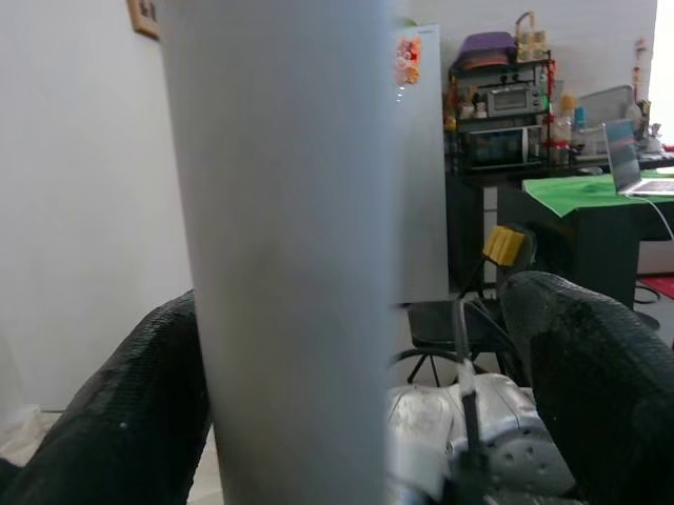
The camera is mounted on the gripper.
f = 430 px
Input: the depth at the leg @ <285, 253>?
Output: About 5.5 cm
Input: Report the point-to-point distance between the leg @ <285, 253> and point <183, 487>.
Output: About 4.4 cm
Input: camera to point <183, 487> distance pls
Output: About 6.9 cm
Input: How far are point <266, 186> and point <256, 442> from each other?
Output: About 3.9 cm
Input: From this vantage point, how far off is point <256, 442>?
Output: About 6.5 cm
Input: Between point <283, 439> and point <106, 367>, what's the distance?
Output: About 2.8 cm
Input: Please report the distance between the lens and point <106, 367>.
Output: About 6.3 cm
